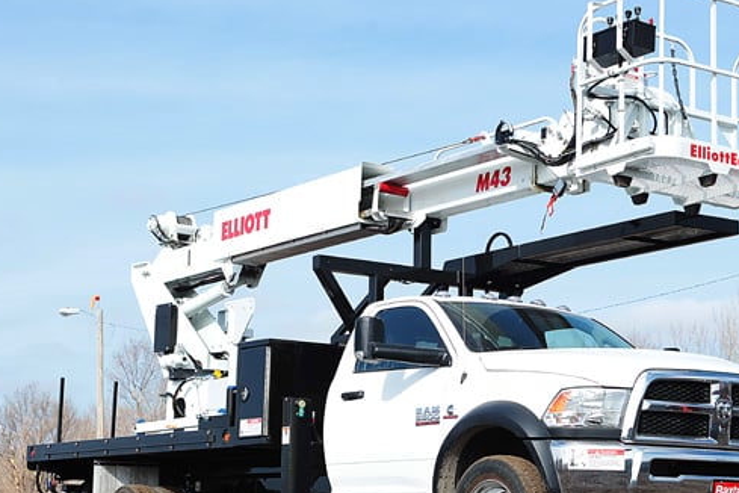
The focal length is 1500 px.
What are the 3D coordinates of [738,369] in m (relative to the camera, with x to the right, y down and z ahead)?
(2.60, 0.87, 10.43)

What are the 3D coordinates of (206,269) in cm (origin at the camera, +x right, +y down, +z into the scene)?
(-169, 24, 1558)

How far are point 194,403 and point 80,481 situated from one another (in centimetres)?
217

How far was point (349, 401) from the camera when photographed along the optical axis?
11.9 metres

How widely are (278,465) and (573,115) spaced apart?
4.07 meters

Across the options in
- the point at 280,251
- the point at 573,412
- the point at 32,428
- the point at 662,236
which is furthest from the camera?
the point at 32,428

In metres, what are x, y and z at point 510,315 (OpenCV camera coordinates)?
(1.09, 0.54, 11.61)

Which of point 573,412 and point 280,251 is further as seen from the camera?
point 280,251

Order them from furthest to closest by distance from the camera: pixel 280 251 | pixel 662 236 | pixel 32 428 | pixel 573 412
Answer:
pixel 32 428
pixel 280 251
pixel 662 236
pixel 573 412

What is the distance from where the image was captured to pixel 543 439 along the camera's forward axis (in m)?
9.88

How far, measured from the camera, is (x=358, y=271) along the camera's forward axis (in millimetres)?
12939

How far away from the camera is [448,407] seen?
10.8 m

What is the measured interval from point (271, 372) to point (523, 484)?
11.4ft

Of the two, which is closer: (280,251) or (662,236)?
(662,236)

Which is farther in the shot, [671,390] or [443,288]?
[443,288]

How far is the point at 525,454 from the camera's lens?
1046cm

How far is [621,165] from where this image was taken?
1103 cm

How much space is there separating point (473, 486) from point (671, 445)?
1394mm

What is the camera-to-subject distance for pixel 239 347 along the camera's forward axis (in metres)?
13.1

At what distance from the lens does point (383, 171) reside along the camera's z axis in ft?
45.5

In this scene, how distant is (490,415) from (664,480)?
1.29 metres

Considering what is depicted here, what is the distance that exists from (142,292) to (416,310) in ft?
17.8

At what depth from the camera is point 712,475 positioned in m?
9.90
